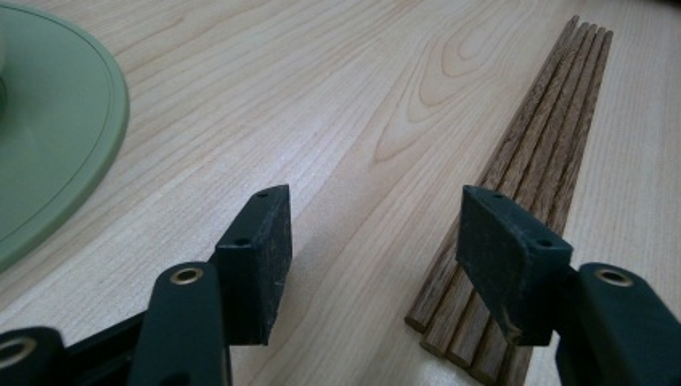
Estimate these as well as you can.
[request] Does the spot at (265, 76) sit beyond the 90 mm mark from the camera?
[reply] yep
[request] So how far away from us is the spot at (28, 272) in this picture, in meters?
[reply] ~0.099 m
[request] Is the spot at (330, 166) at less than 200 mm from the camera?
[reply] yep
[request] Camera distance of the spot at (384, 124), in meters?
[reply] ~0.155 m
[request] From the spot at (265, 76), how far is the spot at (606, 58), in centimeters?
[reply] ~20.9 cm
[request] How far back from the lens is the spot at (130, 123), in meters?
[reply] ~0.135 m
